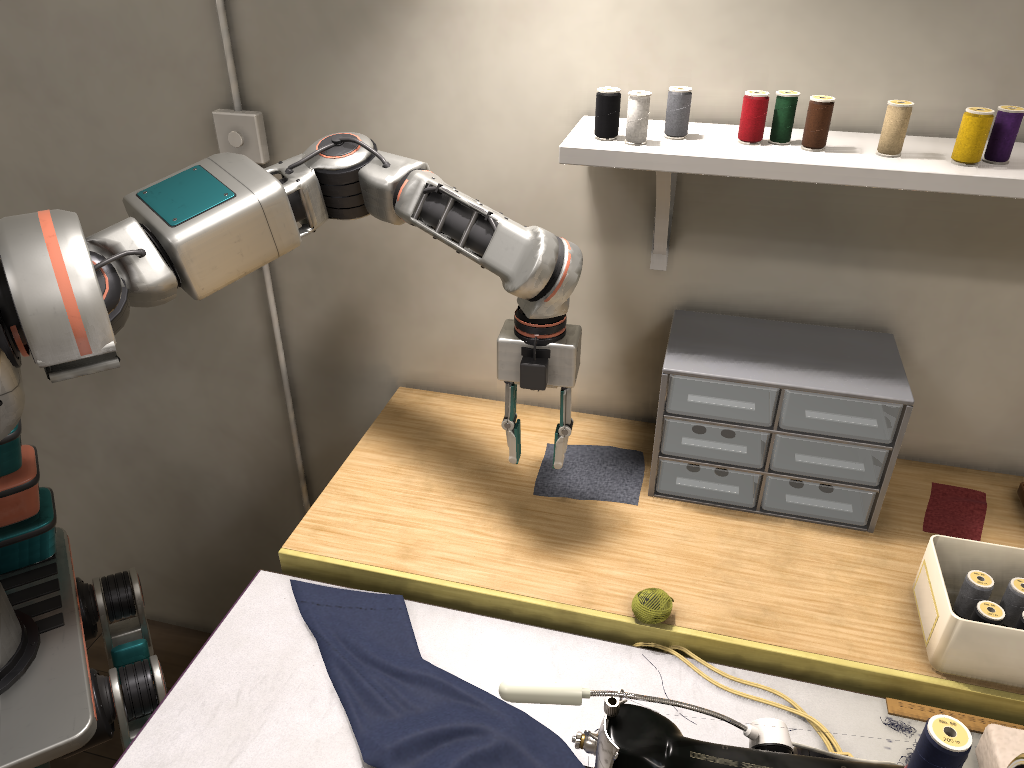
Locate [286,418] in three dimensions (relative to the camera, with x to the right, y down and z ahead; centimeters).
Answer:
(-42.3, 6.5, 148.2)

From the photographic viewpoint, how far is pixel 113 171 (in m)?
1.301

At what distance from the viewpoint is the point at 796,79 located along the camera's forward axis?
974 mm

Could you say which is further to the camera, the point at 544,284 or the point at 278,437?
the point at 278,437

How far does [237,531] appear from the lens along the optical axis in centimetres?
168.5

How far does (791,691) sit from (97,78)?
1296 mm

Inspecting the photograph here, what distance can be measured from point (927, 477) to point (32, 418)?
170.0 centimetres

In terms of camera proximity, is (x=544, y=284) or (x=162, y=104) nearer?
(x=544, y=284)

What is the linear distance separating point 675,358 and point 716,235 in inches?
7.79

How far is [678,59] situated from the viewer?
3.271 ft

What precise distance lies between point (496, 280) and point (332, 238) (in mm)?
274

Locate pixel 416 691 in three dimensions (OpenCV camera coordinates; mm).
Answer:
(-105, 339, 872)

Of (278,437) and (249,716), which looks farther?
(278,437)

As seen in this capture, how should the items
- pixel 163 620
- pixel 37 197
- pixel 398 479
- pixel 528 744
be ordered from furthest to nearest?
pixel 163 620
pixel 37 197
pixel 398 479
pixel 528 744

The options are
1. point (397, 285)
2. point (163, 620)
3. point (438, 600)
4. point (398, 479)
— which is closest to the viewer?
point (438, 600)

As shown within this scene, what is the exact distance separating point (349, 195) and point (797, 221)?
59.9cm

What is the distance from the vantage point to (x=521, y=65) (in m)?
1.050

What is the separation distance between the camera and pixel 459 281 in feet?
4.065

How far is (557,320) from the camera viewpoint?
36.90 inches

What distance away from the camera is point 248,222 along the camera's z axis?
3.208 ft

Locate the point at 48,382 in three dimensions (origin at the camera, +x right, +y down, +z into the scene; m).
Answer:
(-0.938, -0.003, 1.600)

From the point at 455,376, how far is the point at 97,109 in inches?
27.76

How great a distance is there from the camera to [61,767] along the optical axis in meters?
1.609
